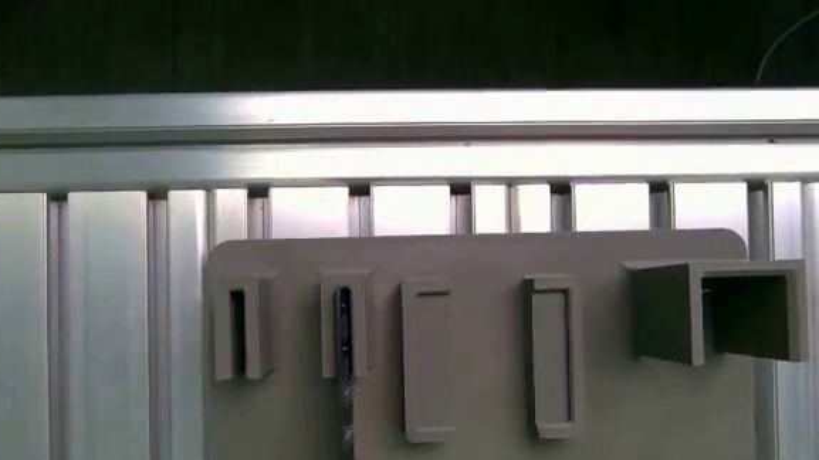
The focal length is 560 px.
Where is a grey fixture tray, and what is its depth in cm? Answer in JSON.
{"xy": [552, 384], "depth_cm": 20.4}
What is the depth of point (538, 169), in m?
0.221
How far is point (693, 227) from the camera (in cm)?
22.0
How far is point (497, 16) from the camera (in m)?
1.049
